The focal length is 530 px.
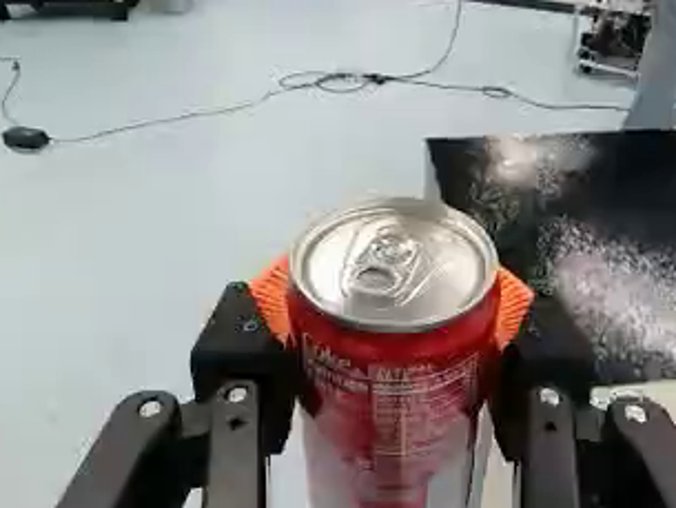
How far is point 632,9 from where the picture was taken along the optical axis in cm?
249.7

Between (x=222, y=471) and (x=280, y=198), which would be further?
(x=280, y=198)

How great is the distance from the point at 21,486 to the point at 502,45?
313.4cm

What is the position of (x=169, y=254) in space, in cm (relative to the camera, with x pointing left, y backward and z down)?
(52.0, -174.0, -0.7)

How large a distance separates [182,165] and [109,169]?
0.277 meters

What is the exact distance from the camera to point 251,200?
1942mm

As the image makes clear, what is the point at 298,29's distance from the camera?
139.79 inches

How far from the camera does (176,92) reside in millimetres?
2754

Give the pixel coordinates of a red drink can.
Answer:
(388, 389)

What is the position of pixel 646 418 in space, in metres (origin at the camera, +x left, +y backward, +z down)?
(-0.072, -0.123, 0.038)

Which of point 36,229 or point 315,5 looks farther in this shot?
point 315,5

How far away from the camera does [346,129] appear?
2.357m

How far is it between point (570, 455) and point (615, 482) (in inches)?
0.50

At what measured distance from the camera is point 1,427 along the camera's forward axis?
129.7 cm

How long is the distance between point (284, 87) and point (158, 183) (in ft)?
3.236

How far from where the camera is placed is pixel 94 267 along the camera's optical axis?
5.613 feet

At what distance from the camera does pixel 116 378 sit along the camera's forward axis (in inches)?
54.39
